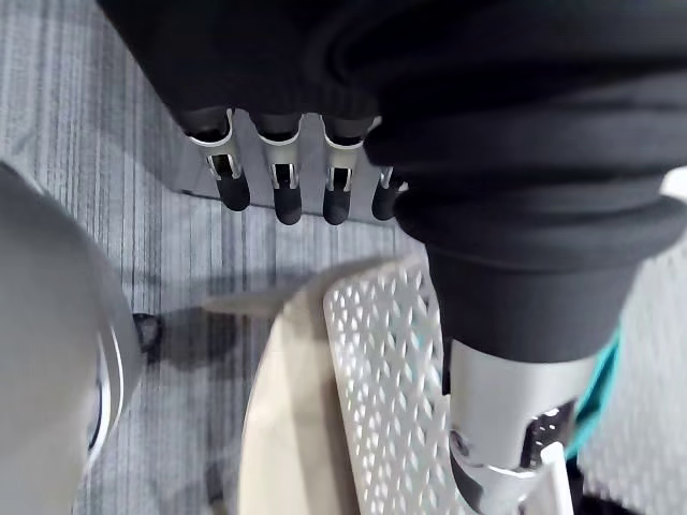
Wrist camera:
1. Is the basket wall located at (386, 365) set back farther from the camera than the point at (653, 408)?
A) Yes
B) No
B
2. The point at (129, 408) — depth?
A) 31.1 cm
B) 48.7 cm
B
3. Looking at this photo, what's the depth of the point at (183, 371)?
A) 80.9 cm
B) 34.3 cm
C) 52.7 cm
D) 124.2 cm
C
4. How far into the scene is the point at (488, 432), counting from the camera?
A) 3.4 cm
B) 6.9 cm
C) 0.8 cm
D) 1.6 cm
B
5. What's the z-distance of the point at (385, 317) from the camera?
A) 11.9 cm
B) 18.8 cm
B
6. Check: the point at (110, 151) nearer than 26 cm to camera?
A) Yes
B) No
B
